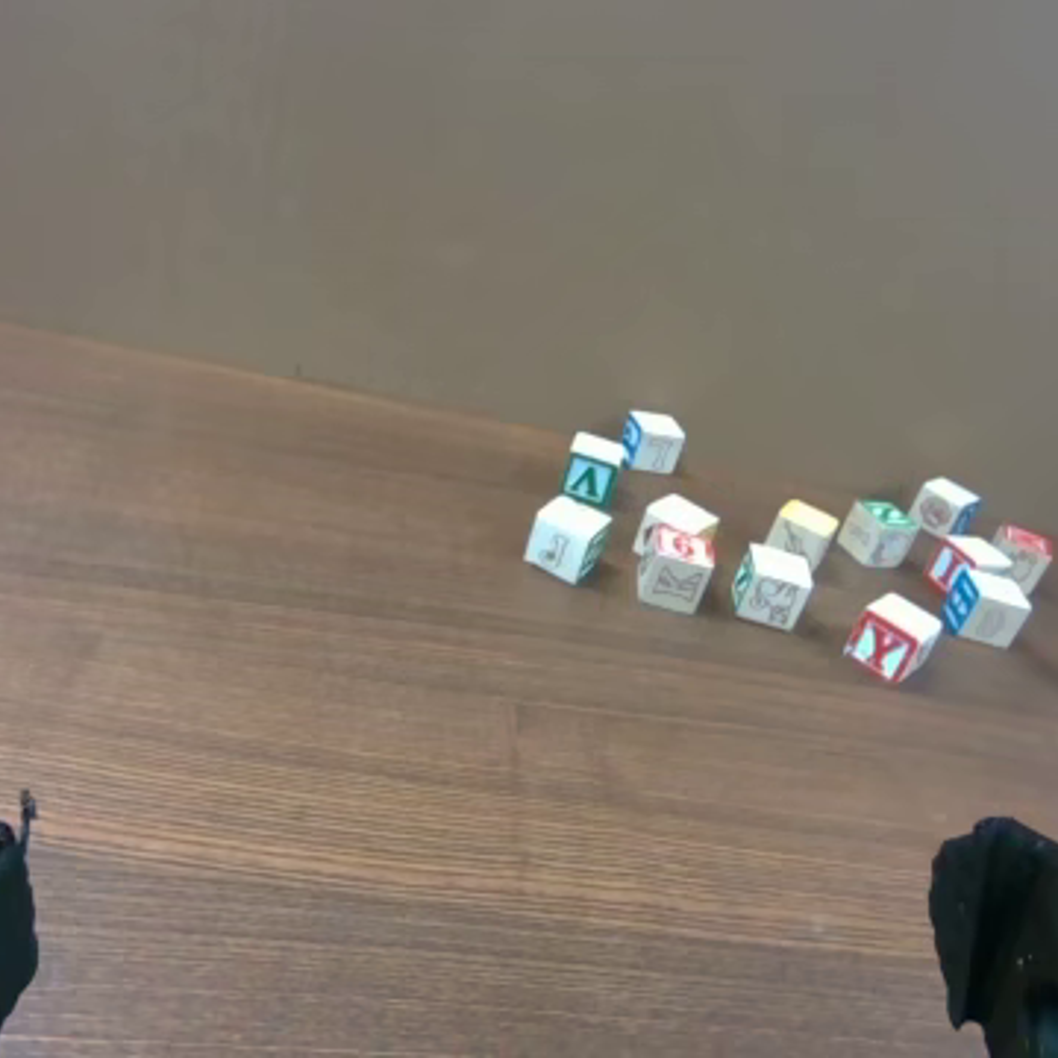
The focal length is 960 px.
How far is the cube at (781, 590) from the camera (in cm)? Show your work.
Physical size ≈ 3.8 cm
Endpoints: (735, 576), (808, 598)
Size in pixels = √((808 − 735)² + (598 − 576)²) = 76 px
Depth = focal length × physical size ÷ size in pixels = 960 × 3.8 ÷ 76 = 48.0 cm
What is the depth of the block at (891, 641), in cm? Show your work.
Physical size ≈ 3.8 cm
Endpoints: (874, 670), (913, 604)
Size in pixels = √((913 − 874)² + (670 − 604)²) = 77 px
Depth = focal length × physical size ÷ size in pixels = 960 × 3.8 ÷ 77 = 47.4 cm
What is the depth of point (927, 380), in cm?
63.9
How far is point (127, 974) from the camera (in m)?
0.255
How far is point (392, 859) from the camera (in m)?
0.309
